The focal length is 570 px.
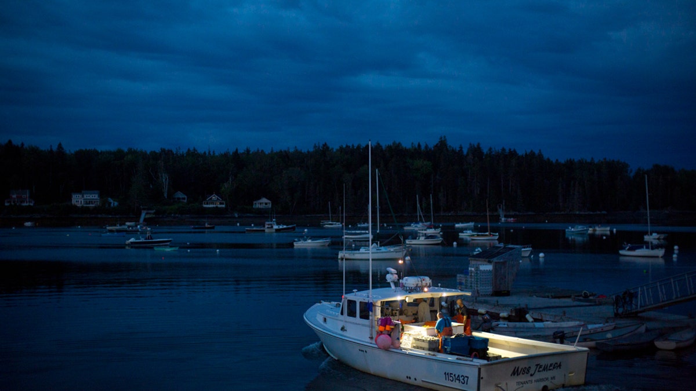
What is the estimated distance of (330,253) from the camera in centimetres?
7331

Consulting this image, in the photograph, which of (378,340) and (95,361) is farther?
(95,361)

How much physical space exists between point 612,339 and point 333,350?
10.1 meters

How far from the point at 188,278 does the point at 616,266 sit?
1553 inches

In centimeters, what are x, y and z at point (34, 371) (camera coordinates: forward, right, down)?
(1953, -1078, 604)

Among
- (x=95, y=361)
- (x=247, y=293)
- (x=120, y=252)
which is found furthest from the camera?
(x=120, y=252)

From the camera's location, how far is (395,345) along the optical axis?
655 inches

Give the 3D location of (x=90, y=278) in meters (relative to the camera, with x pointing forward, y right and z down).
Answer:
(46.31, -21.02, 6.81)

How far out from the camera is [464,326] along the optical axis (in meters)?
17.0

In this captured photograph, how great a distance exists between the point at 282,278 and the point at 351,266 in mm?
11900

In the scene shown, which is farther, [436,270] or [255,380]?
[436,270]

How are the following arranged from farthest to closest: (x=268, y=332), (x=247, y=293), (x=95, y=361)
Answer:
1. (x=247, y=293)
2. (x=268, y=332)
3. (x=95, y=361)

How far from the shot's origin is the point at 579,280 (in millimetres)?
43656

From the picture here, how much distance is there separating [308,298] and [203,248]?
47.2 m

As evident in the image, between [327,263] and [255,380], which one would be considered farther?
[327,263]

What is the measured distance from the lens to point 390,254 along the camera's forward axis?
6606cm

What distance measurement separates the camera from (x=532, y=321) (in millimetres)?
22641

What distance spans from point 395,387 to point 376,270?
37571mm

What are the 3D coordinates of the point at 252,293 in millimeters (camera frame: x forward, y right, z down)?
(37625, -6358, 6531)

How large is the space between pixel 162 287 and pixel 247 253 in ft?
101

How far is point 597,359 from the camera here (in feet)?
64.1

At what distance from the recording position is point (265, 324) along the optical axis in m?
27.2

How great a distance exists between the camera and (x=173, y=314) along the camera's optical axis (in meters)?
30.1
